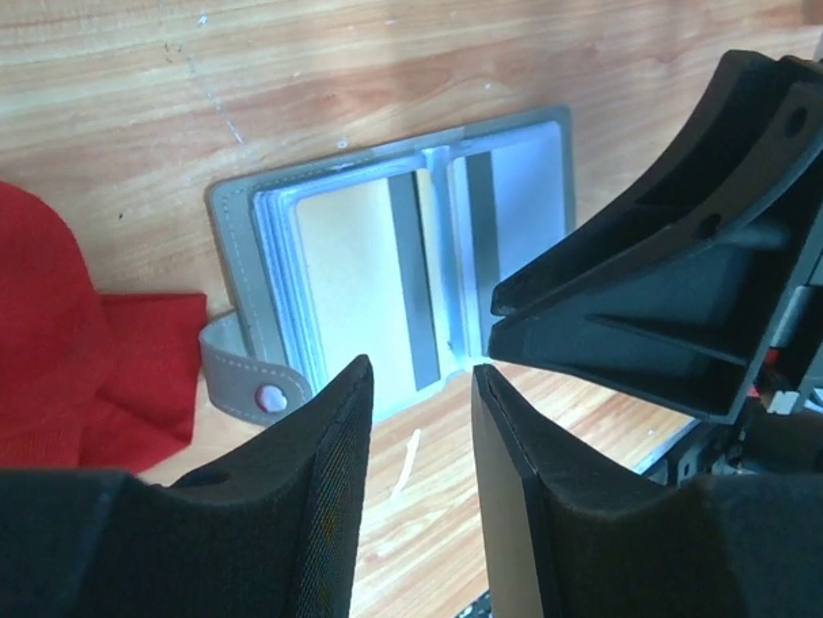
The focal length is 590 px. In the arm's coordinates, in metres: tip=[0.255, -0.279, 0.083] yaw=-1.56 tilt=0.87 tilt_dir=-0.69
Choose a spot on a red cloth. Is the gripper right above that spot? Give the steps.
Red cloth: at (8, 370)
Going straight down, the gripper lands at: (311, 315)
Error right in the picture ≈ -0.085 m
Error up in the picture ≈ 0.004 m
Picture right, in the arm's axes = (cos(yaw), sin(yaw)) = (cos(-1.56), sin(-1.56)) = (0.011, -1.000)
Picture up, in the arm's axes = (-sin(yaw), cos(yaw)) = (1.000, 0.011)
Move = error right × picture right + error up × picture up = -0.085 × (0.011, -1.000) + 0.004 × (1.000, 0.011) = (0.003, 0.085) m
New position = tip + move = (0.255, -0.279) + (0.003, 0.085) = (0.258, -0.194) m
Length of the move = √(0.003² + 0.085²) = 0.085 m
Lined up (within 0.02 m)? 0.085 ≥ 0.02, so no
